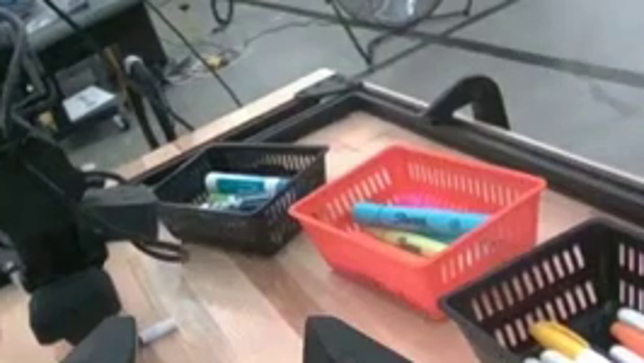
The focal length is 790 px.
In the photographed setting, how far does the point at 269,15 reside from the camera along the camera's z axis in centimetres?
436.1

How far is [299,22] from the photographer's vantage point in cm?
430.0

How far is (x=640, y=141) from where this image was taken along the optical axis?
7.742 feet

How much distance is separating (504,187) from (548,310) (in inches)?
4.21

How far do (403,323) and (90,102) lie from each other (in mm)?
3397

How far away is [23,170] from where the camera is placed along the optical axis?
474 millimetres

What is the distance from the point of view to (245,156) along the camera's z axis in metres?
0.774

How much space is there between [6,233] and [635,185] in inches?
16.93

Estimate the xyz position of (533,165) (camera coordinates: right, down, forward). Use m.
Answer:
(0.159, -0.011, 0.664)

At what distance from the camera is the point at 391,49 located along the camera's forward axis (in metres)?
3.587

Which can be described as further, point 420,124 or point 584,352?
point 420,124

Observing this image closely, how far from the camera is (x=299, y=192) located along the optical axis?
685mm

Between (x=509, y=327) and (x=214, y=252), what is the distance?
30.1 cm

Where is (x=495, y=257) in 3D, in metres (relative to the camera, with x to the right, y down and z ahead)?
(0.106, 0.050, 0.541)

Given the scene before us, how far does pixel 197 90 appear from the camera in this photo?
12.439ft

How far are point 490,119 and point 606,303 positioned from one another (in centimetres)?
31.5

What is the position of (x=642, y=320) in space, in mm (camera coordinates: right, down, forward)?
(171, 77, 477)

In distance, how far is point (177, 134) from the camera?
1.728 m

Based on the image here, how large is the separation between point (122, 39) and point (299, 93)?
0.454m
